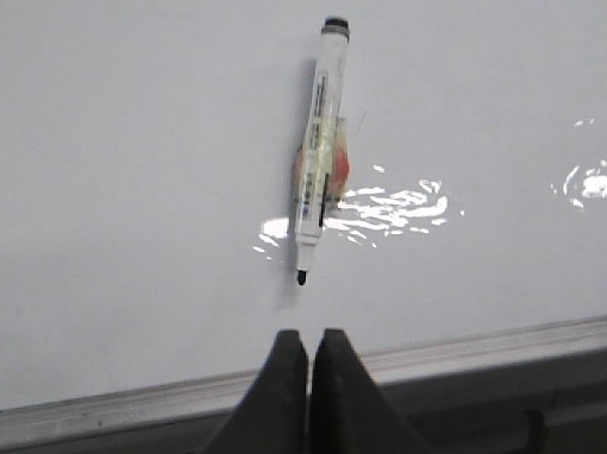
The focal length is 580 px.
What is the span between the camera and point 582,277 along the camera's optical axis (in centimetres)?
34.2

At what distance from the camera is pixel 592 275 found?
13.50 inches

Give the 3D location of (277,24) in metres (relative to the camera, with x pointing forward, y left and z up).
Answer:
(0.318, 0.014, 0.111)

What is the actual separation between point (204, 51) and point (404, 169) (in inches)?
4.99

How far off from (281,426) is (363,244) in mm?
247

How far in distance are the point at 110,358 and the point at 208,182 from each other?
10.2cm

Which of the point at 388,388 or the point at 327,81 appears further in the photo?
the point at 388,388

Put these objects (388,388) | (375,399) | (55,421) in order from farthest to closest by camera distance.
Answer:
1. (388,388)
2. (55,421)
3. (375,399)

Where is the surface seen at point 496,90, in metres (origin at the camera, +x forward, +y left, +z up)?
(0.337, -0.112, 0.079)

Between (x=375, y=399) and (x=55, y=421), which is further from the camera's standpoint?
(x=55, y=421)

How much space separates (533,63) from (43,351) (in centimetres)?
31.0

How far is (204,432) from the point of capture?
0.319 meters

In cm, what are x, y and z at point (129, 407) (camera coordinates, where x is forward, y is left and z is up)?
(30.3, 8.8, -9.1)

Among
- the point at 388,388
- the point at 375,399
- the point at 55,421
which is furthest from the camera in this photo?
the point at 388,388

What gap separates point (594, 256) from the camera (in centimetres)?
34.3

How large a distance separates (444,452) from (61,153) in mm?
321

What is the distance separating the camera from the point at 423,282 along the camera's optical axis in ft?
1.075

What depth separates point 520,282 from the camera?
1.103 feet

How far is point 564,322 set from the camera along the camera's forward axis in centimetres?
34.0

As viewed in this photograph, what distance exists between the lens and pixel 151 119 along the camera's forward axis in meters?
0.308

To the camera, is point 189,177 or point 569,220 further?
point 569,220

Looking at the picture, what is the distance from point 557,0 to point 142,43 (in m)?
0.240

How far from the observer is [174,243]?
308 mm
